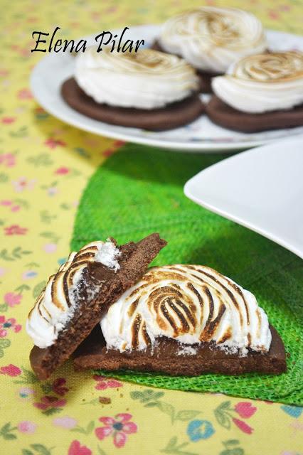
Question: Give me the depth of the halved cookie at (185, 327).
a: 12.8 inches
b: 25.3 inches
Answer: a

Question: Say the depth of the chocolate cookie at (178, 358).
a: 13.0 inches
b: 59.6 inches
c: 27.8 inches
Answer: a

Question: Pixel (173, 284) vs pixel (89, 228), which is nearer the lens?
a: pixel (173, 284)
b: pixel (89, 228)
Answer: a

